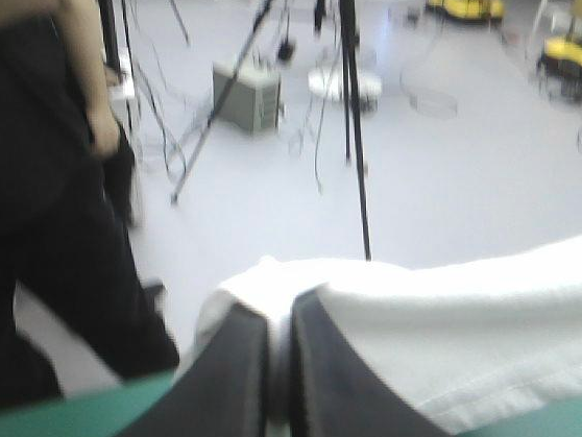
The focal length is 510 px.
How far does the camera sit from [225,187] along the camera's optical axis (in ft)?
6.708

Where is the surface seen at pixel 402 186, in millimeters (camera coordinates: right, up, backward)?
(460, 135, -2148)

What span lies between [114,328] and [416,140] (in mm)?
1915

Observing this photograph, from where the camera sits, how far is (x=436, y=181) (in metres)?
2.188

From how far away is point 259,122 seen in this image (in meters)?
2.291

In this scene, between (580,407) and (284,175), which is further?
(284,175)

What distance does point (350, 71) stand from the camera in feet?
4.465

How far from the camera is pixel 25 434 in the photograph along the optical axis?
51.8 centimetres

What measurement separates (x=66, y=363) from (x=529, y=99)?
8.885 ft

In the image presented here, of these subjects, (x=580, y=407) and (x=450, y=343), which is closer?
(x=450, y=343)

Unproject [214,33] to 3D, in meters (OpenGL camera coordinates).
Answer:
(-0.514, 1.241, -3.387)

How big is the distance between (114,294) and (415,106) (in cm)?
226.8

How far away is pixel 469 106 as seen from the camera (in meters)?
2.810

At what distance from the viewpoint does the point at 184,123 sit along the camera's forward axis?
7.923 ft

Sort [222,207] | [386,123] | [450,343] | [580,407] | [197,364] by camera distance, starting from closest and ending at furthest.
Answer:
[197,364] → [450,343] → [580,407] → [222,207] → [386,123]

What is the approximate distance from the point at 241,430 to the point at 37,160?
0.629 metres

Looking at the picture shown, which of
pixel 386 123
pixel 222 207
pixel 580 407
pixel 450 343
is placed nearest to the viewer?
pixel 450 343

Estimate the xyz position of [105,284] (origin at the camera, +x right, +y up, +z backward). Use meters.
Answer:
(-0.288, -0.102, -0.806)

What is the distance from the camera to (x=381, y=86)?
9.576ft

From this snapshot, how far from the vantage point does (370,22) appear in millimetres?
3837

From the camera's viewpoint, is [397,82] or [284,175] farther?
[397,82]

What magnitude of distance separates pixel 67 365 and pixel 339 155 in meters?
1.391

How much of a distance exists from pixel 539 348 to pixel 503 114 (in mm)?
2897
